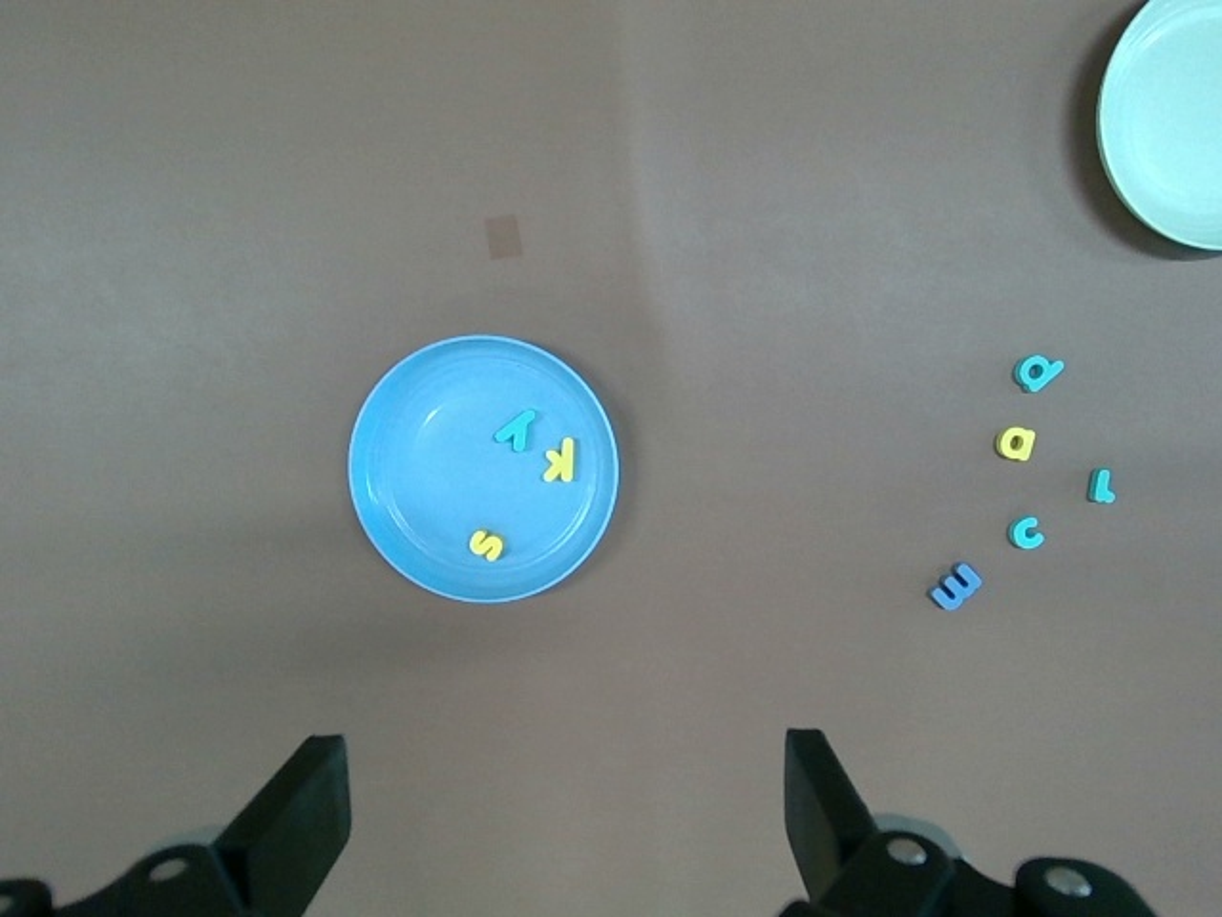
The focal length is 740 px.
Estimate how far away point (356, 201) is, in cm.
54.0
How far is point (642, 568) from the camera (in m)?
0.58
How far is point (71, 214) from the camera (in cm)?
53.9
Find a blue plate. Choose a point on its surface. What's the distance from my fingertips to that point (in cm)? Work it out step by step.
Where the fingertips would meet: pixel (570, 746), depth ~ 16.4 cm
Blue plate: pixel (461, 434), depth ~ 55.8 cm
Forward = object depth - fingertip depth = 55.8 - 16.4 = 39.4 cm
Right of the fingertips ~ -10.7 cm
Down from the fingertips ~ -8.7 cm
Straight-line distance = sqrt(forward**2 + right**2 + down**2) = sqrt(39.4**2 + (-10.7)**2 + (-8.7)**2) = 41.7 cm
